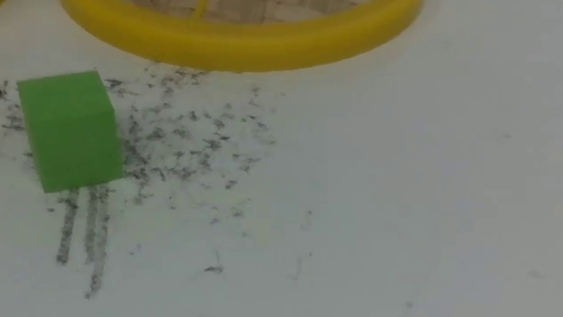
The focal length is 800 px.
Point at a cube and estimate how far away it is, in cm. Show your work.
Pixel: (67, 105)
Opposite edges: (61, 75), (82, 186)
Size in the image = √((82 − 61)² + (186 − 75)²) = 113 px
Real size ≈ 4.8 cm
Depth = focal length × real size / size in the image = 800 × 4.8 / 113 = 34.0 cm
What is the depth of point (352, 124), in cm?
37.8
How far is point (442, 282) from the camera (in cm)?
30.3
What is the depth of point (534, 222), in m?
0.33
